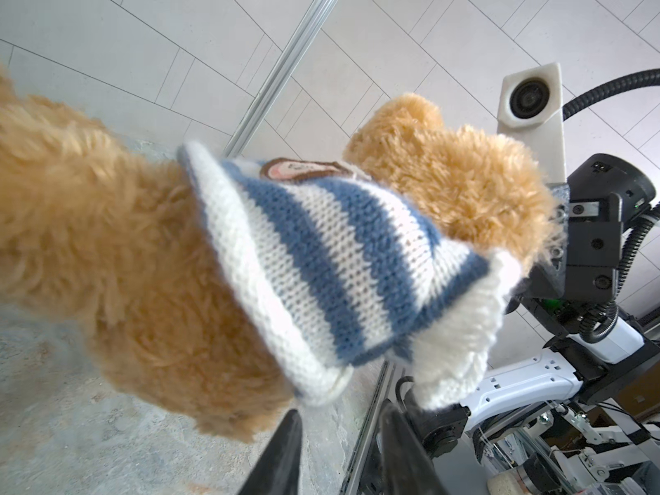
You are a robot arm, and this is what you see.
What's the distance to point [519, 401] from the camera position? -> 369 millimetres
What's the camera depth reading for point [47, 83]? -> 481 millimetres
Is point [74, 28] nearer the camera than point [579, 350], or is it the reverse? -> Point [579, 350]
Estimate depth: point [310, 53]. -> 779 millimetres
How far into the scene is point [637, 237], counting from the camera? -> 191 millimetres
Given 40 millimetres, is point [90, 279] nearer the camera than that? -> No
